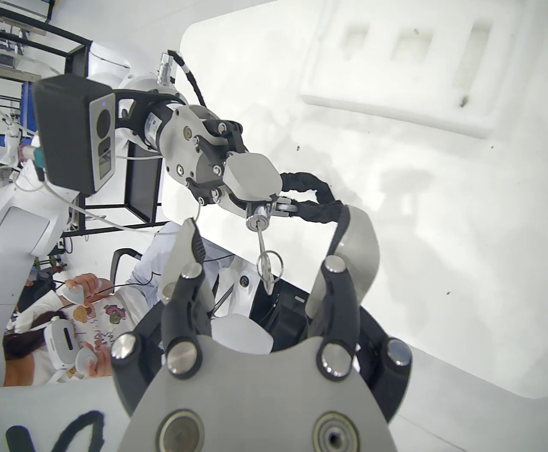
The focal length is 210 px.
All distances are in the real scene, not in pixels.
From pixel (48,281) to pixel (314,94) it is 4163 millimetres.
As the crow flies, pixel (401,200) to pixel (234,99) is 444 millimetres.
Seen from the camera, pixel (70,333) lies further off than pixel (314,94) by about 258 millimetres.
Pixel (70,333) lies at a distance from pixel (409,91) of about 1066 millimetres.
